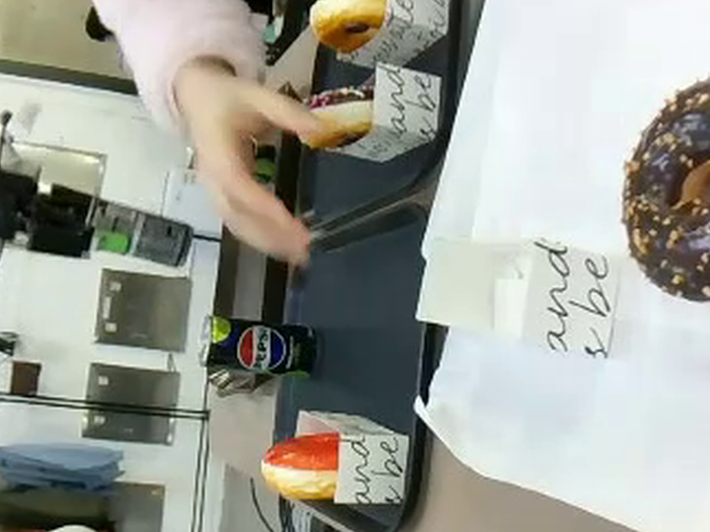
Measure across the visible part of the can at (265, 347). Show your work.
Physical span: about 11.3 cm
Endpoints: (203, 341), (315, 353)
Span in pixels = sqrt((315 - 203)^2 + (353 - 341)^2) = 113 px
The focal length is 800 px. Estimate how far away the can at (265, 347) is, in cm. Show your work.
Distance = focal length * physical span / span in pixels = 800 * 11.3 / 113 = 80.0 cm
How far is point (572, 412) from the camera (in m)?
0.39
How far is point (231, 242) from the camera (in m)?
1.17
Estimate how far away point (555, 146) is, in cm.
42.4
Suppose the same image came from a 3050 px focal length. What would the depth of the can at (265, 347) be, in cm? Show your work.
Distance = focal length * physical span / span in pixels = 3050 * 11.3 / 113 = 305.0 cm
